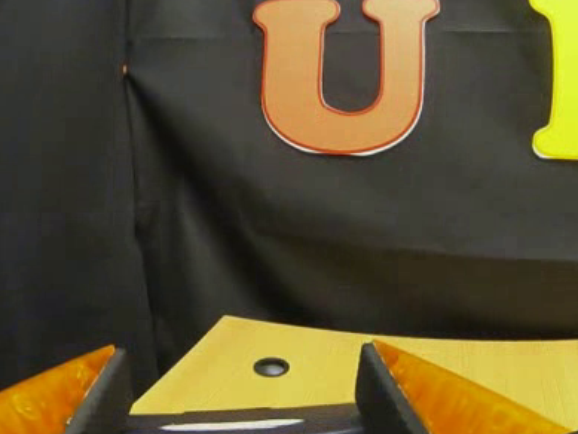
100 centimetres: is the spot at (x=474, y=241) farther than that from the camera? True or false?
False
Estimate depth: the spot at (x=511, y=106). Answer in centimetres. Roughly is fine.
59 centimetres
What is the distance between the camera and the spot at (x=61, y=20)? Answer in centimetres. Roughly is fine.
72 centimetres
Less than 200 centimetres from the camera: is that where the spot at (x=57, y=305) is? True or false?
True
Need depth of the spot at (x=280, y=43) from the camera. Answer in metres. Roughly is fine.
0.72 metres
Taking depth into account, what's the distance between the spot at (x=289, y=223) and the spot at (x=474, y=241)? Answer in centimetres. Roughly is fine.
29 centimetres
